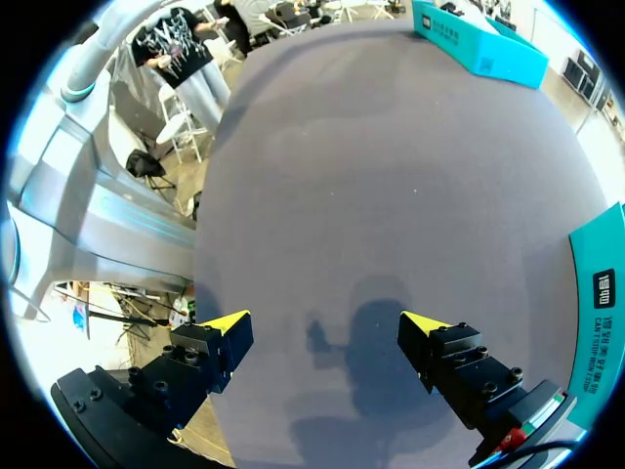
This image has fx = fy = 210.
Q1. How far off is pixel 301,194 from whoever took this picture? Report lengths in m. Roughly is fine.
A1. 0.28 m

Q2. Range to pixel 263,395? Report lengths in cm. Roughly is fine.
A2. 22 cm

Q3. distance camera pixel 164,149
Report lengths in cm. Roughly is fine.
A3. 205 cm

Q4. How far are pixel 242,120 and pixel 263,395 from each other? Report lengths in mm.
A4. 524 mm

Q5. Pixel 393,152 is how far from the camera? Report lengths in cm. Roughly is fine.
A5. 26 cm

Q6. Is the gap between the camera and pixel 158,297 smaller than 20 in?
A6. no

